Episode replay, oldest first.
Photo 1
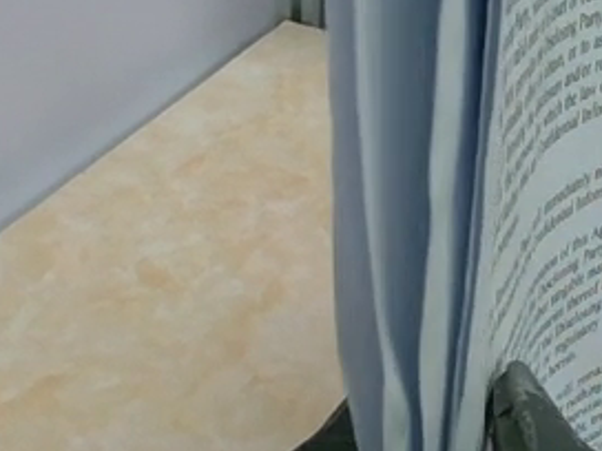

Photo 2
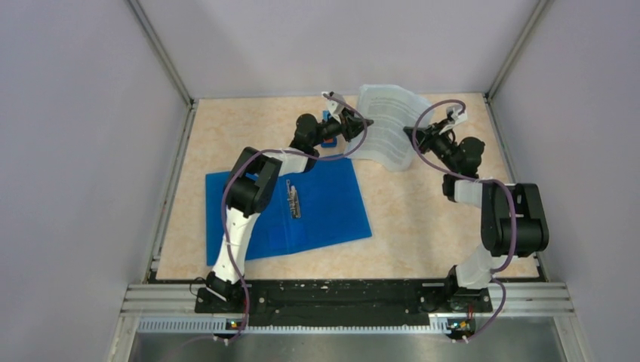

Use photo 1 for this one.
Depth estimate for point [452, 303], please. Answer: approximately 4.1 inches
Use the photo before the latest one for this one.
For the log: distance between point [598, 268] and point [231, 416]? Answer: approximately 9.1 inches
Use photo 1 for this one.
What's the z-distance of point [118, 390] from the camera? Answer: approximately 15.5 inches
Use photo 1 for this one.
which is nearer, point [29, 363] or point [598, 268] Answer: point [598, 268]
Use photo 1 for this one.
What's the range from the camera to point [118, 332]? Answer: approximately 16.6 inches
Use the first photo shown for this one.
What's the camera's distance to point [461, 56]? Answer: approximately 3.7 inches
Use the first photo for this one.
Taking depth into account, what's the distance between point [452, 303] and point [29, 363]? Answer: approximately 13.0 inches
